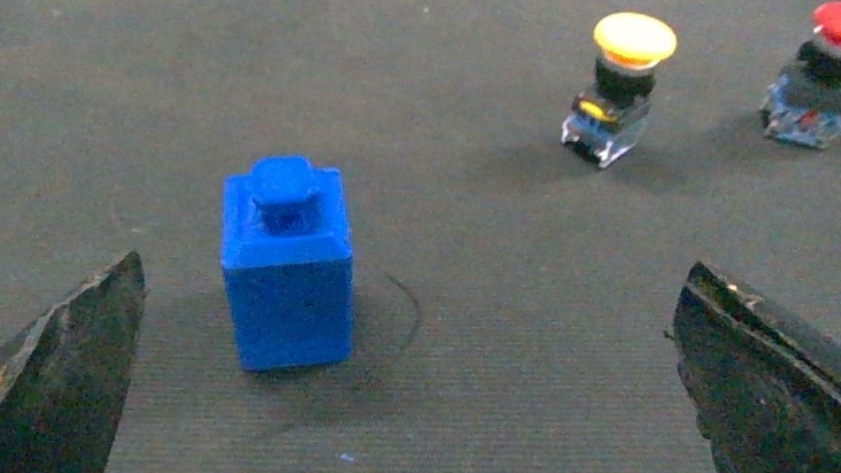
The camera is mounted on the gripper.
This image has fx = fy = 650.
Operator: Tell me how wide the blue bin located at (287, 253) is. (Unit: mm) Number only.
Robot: 45
